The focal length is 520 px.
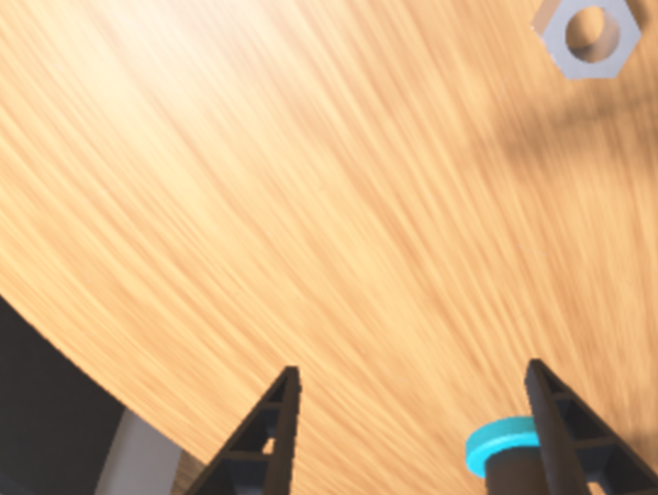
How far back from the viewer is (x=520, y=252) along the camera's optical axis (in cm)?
27.6

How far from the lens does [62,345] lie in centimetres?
39.2

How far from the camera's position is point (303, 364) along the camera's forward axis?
0.362m

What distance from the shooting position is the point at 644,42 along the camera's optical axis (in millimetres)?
189

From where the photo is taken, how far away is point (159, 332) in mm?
360

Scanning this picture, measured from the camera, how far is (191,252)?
30.4 centimetres

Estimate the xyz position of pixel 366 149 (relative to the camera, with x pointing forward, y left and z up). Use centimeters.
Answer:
(24.6, -1.8, 4.7)

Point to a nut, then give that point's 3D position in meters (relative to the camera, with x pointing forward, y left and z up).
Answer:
[603, 47], at (0.186, -0.115, 0.085)

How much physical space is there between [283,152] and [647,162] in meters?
0.187

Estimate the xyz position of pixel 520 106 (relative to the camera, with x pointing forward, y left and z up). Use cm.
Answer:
(22.1, -8.8, 6.6)

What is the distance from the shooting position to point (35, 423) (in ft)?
4.207

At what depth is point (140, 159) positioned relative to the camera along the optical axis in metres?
0.265
